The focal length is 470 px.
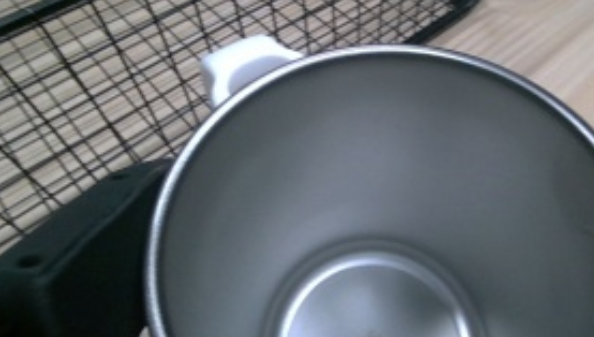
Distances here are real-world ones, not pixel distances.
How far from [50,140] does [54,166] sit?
1.5 cm

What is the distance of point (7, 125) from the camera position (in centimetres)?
23.4

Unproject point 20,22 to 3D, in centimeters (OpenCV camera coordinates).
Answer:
(-6.6, -3.5, 11.9)

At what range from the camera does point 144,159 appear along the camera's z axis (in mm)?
215

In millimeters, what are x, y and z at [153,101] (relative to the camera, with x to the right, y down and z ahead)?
(-68, -32, 234)

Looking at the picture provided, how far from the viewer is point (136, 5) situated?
279 millimetres

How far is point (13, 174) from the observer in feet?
0.710

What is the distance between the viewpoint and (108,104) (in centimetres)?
23.5

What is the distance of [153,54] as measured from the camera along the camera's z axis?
0.826 ft

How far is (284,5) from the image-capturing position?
0.863 feet

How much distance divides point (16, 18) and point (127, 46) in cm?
14.5

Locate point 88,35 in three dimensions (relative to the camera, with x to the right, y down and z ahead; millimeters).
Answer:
(-112, -72, 266)

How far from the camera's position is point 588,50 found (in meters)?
0.232

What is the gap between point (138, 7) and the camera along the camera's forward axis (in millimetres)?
276
